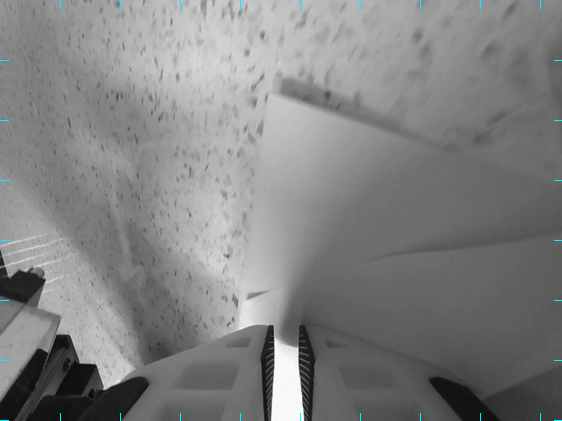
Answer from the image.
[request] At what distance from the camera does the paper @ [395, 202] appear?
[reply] 6.7 centimeters
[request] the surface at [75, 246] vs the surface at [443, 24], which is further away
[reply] the surface at [75, 246]
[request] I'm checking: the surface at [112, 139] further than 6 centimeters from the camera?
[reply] yep
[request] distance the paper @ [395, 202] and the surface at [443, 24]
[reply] 3.1 centimeters
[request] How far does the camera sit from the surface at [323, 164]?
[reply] 7.6 centimeters
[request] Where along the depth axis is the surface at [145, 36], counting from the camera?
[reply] 10.9 centimeters
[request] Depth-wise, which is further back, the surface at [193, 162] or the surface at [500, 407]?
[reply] the surface at [193, 162]
